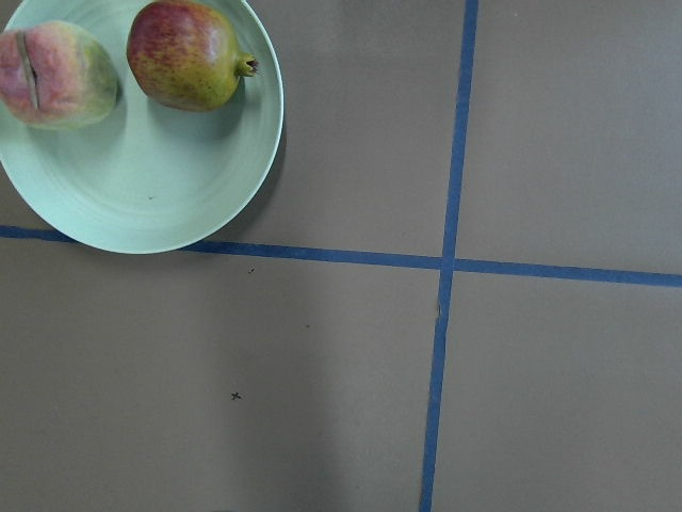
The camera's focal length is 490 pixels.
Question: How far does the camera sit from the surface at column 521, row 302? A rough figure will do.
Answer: approximately 40 centimetres

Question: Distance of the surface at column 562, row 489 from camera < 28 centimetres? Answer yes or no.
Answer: no

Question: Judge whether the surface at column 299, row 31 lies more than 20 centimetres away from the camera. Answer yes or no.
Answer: yes

